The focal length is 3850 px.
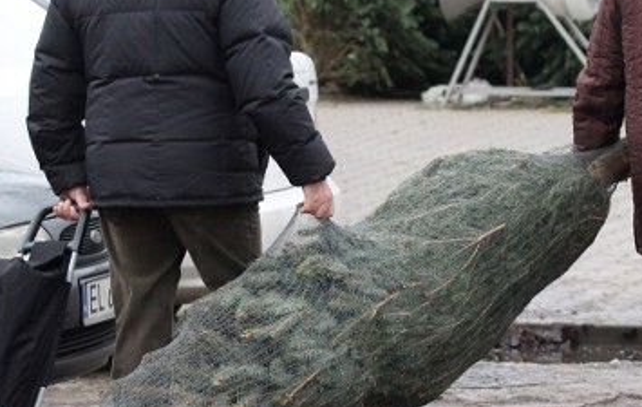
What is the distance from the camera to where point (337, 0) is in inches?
1224

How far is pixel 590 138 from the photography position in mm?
10866

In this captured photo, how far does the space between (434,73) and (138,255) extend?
22.7 metres

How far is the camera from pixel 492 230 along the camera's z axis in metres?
10.3

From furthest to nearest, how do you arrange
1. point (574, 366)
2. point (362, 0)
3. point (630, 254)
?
point (362, 0)
point (630, 254)
point (574, 366)

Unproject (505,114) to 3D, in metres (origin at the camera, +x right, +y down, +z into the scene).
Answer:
(1.45, -0.70, 30.15)

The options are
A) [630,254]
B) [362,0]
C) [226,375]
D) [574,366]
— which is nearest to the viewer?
[226,375]

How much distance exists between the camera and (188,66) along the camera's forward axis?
999 cm

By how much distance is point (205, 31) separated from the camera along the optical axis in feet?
32.8

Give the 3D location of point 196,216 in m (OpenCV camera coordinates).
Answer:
(-0.33, 0.03, 10.09)

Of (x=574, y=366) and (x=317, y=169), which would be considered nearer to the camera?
(x=317, y=169)

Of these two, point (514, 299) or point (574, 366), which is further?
point (574, 366)

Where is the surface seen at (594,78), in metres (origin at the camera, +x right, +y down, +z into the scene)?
(0.77, -0.35, 10.79)

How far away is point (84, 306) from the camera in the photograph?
11.8 meters

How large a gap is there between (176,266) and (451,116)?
1974 cm

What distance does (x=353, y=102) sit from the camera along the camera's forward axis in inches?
1271

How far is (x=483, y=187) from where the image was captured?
34.2 ft

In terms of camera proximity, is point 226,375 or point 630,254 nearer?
point 226,375

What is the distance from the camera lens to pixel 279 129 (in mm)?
9760

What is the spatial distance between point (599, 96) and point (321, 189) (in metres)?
1.27

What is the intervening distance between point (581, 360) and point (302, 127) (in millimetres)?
5745

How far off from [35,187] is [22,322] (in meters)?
2.36

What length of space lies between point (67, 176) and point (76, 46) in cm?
35
